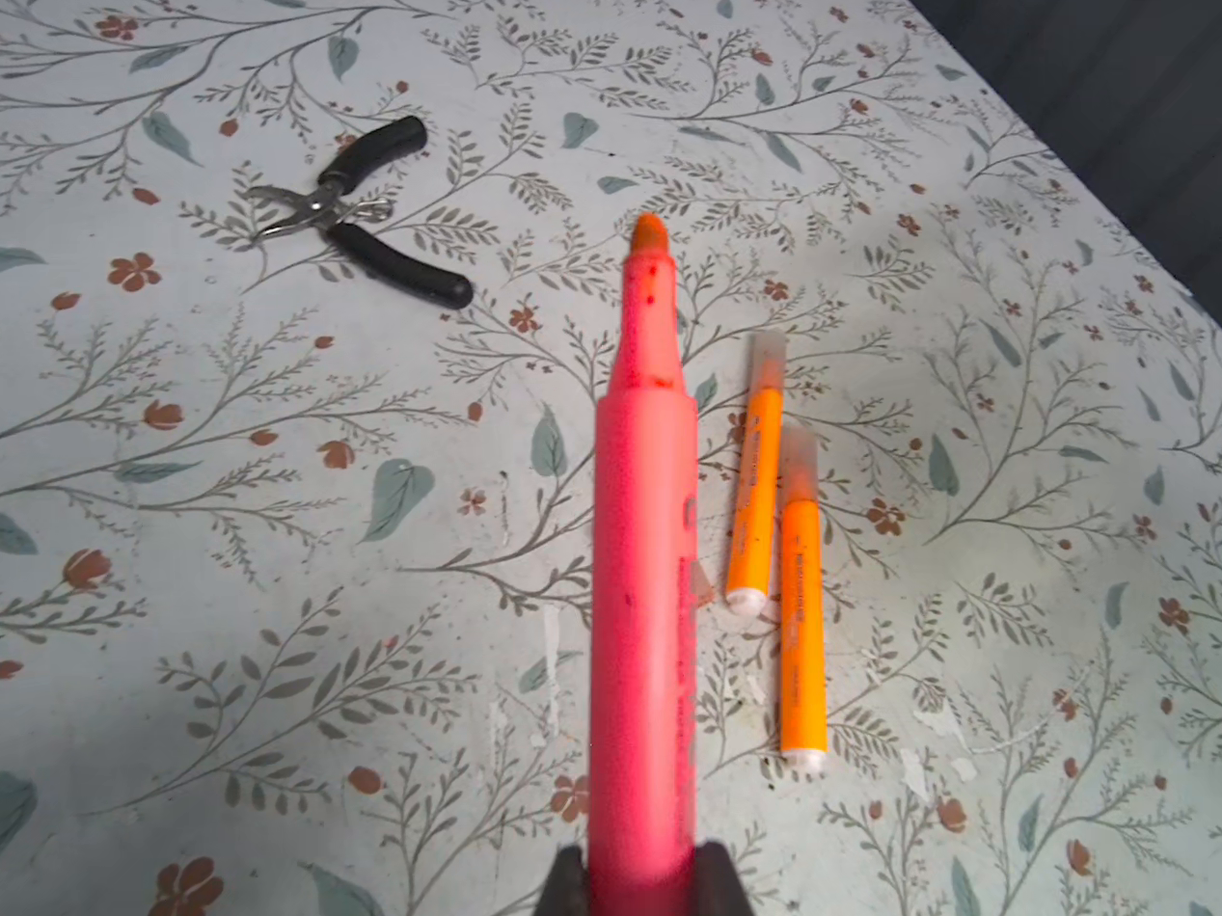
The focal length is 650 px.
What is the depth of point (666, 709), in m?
0.088
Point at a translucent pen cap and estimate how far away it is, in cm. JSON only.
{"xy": [801, 441], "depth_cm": 29.2}
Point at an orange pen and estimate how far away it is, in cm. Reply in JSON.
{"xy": [748, 565], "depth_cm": 25.0}
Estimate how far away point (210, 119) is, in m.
0.280
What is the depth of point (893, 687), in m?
0.260
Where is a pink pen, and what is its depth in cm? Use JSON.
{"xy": [639, 842], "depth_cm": 8.4}
